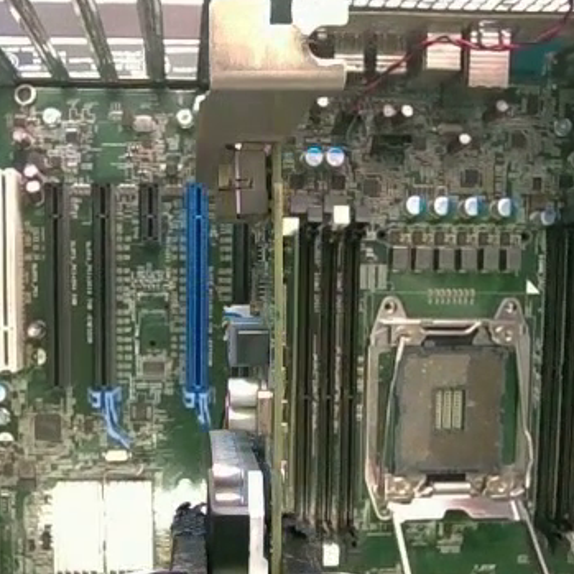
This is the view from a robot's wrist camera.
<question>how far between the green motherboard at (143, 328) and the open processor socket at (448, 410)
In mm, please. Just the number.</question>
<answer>144</answer>
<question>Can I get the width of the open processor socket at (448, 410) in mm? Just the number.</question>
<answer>76</answer>
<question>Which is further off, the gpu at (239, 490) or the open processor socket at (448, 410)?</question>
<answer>open processor socket</answer>
